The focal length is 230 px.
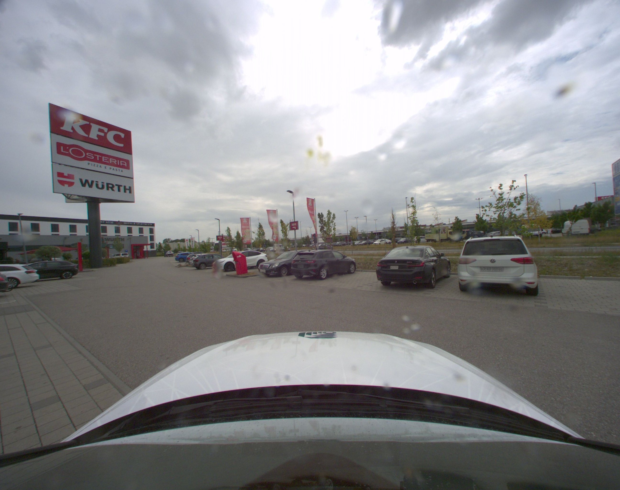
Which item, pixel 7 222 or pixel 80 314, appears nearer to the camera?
pixel 80 314

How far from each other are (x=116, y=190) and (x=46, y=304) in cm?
3181

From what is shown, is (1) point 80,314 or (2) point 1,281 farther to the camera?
(2) point 1,281

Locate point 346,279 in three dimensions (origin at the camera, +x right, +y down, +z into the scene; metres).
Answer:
(1.49, 1.67, 10.83)

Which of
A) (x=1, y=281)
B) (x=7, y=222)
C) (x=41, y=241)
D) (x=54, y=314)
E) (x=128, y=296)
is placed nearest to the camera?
(x=54, y=314)

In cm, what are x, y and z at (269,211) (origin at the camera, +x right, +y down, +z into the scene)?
(-565, -395, 2897)

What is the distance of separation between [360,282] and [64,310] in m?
10.0

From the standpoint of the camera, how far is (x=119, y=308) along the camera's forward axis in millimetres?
6971

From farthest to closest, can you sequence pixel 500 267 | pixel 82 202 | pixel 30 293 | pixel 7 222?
pixel 7 222, pixel 82 202, pixel 30 293, pixel 500 267

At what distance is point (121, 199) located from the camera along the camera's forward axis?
32868mm

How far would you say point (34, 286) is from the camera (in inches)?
577

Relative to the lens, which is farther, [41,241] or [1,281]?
[41,241]

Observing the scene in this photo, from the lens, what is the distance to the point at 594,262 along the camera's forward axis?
1290cm

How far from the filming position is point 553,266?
1349cm

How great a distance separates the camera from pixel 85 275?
2179cm

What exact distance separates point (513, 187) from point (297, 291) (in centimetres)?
1293

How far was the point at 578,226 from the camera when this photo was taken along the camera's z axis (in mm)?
35095

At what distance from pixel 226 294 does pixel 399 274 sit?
615 cm

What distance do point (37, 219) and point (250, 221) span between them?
8350cm

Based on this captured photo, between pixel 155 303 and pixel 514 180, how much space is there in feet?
56.1

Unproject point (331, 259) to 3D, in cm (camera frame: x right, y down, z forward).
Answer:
(91, 81, 1196)

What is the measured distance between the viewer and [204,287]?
10.7 metres

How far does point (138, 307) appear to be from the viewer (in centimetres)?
703
